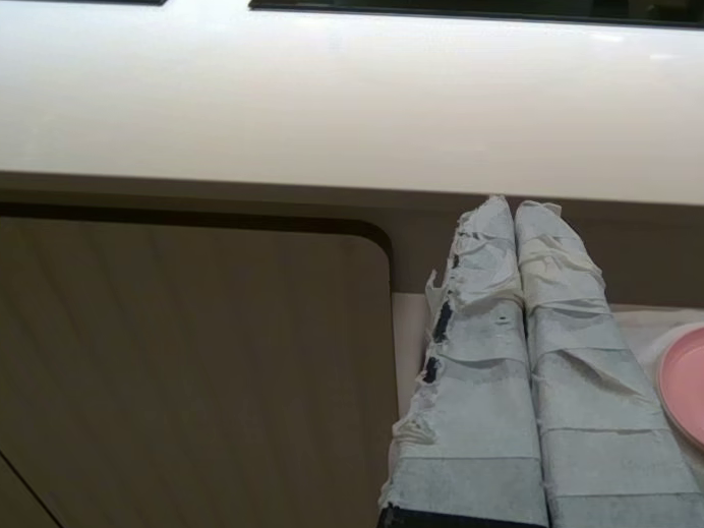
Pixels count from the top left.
The photo places the spot at x=667, y=141 at a depth of 44.0 cm.
Along the camera's viewing axis, the spot at x=313, y=82 is 53.5 cm out.
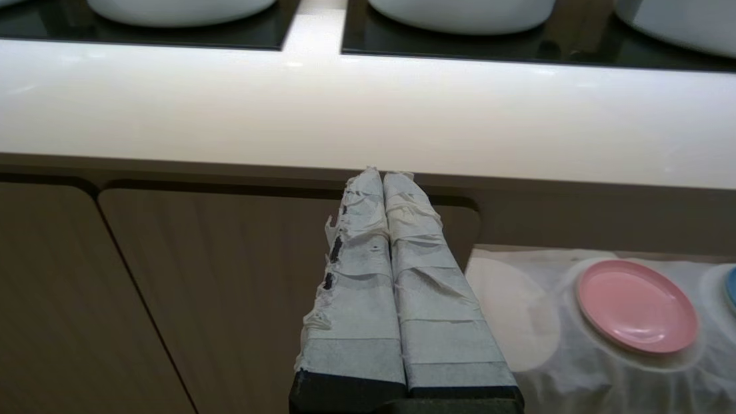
The photo places the spot at x=601, y=390 at a depth of 75.2 cm.
Along the camera's viewing axis, the spot at x=161, y=151 is 42.1 cm out.
